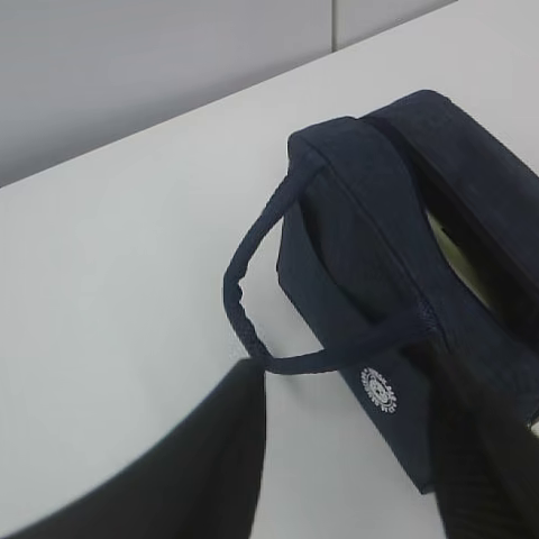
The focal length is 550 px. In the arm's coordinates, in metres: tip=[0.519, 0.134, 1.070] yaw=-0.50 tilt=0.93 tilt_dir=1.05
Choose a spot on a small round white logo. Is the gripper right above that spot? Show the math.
Small round white logo: at (375, 384)
Going straight down, the gripper lands at: (324, 536)
Error right in the image ≈ 0.031 m
Error up in the image ≈ 0.084 m
Image right, in the arm's axes = (cos(yaw), sin(yaw)) = (cos(-0.50), sin(-0.50)) = (0.878, -0.479)
Image up, in the arm's axes = (-sin(yaw), cos(yaw)) = (0.479, 0.878)
Move = error right × image right + error up × image up = 0.031 × (0.878, -0.479) + 0.084 × (0.479, 0.878) = (0.067, 0.059) m
New position = tip + move = (0.519, 0.134) + (0.067, 0.059) = (0.586, 0.193) m
Distance to move = √(0.067² + 0.059²) = 0.089 m
Lined up (within 0.02 m)? 0.089 ≥ 0.02, so no
